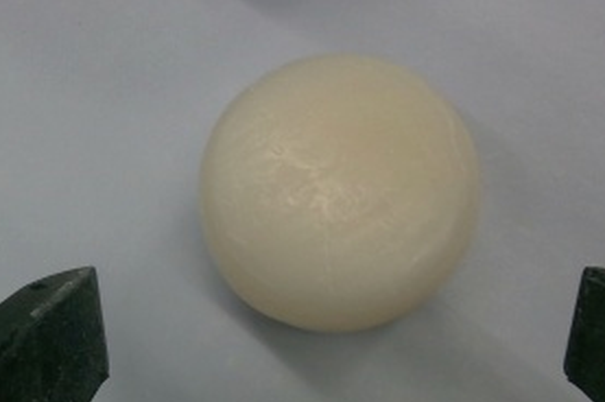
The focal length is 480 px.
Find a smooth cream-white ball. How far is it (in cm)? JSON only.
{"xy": [339, 180], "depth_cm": 10.2}
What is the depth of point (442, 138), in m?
0.106
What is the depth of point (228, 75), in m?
0.153
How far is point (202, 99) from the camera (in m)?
0.152
